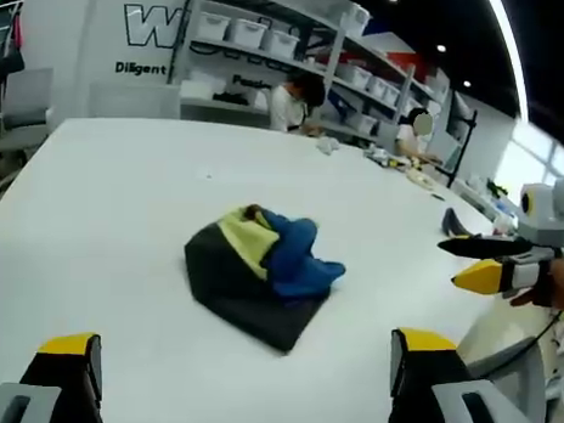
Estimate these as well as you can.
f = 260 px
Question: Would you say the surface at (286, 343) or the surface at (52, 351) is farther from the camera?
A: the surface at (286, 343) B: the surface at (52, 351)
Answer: A

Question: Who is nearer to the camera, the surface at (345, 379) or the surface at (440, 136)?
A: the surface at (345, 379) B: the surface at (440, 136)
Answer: A

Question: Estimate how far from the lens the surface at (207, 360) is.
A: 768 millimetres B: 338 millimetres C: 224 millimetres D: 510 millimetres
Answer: C

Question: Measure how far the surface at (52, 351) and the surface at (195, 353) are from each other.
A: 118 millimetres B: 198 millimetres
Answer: B

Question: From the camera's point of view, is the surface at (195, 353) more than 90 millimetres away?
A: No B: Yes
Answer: B

